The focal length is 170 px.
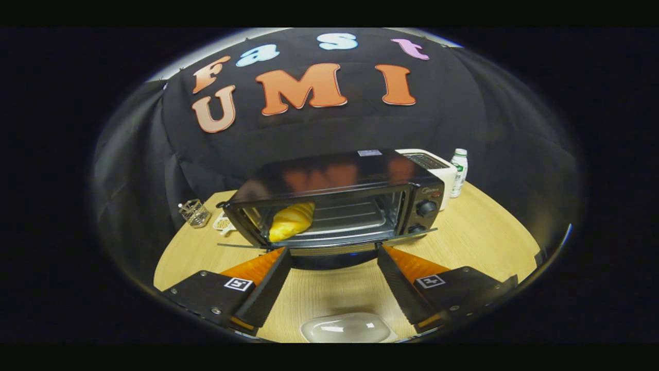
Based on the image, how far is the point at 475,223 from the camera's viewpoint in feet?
1.086

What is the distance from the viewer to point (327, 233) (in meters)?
0.302

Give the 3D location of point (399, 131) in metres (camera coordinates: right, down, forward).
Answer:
(0.351, -0.377, 0.802)

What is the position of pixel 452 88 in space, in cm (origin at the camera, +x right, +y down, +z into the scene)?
(71.4, -71.6, 61.4)

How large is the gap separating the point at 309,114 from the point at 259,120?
272mm

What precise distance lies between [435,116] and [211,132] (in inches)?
52.10

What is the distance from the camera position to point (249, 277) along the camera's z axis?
9.0 centimetres

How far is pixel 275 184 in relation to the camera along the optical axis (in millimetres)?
285

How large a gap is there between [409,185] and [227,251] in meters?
0.451

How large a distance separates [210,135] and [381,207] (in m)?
1.038

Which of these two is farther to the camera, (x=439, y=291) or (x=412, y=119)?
(x=412, y=119)

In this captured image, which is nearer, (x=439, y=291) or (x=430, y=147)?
(x=439, y=291)

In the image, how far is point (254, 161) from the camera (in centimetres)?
88.3

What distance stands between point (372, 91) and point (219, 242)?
3.130ft

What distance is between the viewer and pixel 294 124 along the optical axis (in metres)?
0.778

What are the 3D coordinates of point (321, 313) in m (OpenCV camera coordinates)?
(-0.020, 0.223, 0.204)

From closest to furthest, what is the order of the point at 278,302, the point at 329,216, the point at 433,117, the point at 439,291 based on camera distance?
1. the point at 439,291
2. the point at 278,302
3. the point at 329,216
4. the point at 433,117

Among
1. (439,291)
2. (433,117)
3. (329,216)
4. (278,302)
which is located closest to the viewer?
(439,291)

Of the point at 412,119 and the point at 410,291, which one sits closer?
the point at 410,291

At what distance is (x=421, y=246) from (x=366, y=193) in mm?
211

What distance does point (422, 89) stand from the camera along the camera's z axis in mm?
652

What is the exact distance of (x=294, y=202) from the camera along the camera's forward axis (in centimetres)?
23.3

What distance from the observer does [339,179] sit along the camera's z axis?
265mm
